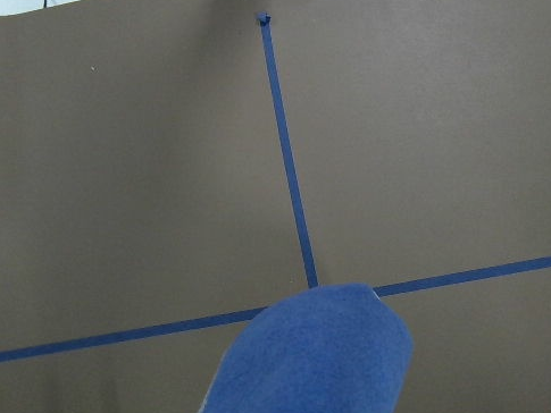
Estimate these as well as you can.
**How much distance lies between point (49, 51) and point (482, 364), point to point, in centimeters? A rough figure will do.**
59 centimeters

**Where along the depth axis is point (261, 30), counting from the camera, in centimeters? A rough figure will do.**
60 centimeters

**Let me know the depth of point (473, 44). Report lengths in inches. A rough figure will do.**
22 inches

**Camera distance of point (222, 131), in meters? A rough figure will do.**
0.58 meters

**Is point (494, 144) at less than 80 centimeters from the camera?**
yep

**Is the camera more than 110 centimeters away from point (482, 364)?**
nope

